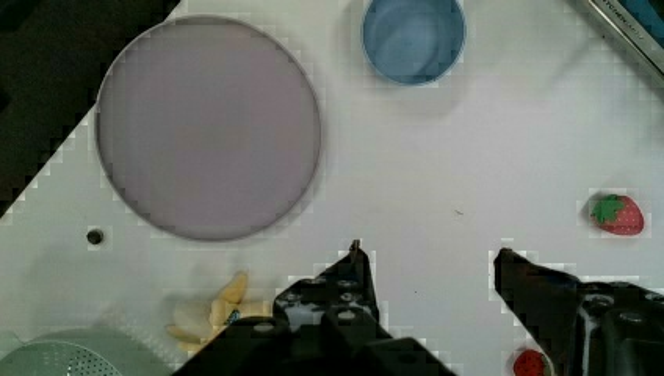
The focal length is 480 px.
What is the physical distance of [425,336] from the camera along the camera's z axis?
536 millimetres
